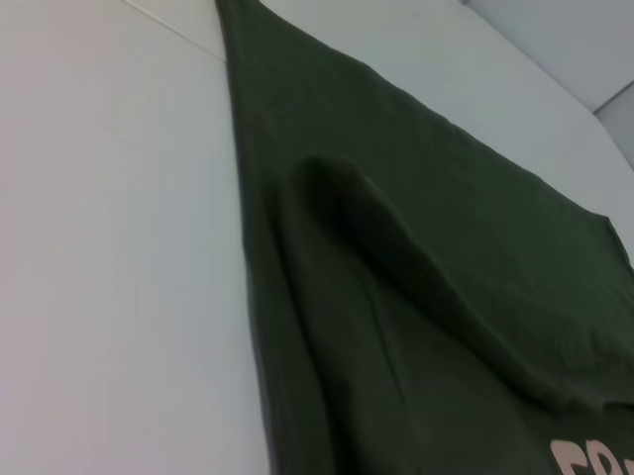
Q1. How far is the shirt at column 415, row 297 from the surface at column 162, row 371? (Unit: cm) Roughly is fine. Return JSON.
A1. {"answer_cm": 15}

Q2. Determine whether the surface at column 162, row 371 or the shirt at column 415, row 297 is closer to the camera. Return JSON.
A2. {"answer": "surface at column 162, row 371"}

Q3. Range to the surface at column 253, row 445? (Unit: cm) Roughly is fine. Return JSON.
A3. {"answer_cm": 20}

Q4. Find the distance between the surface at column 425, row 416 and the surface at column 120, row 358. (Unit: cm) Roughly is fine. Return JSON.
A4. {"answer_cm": 14}

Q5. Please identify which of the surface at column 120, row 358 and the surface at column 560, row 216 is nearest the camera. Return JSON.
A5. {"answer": "surface at column 120, row 358"}

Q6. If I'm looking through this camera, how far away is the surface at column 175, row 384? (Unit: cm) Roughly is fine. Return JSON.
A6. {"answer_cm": 19}

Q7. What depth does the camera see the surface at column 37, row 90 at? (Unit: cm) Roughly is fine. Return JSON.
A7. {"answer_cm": 23}

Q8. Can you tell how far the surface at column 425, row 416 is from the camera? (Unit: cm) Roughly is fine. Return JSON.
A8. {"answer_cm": 26}

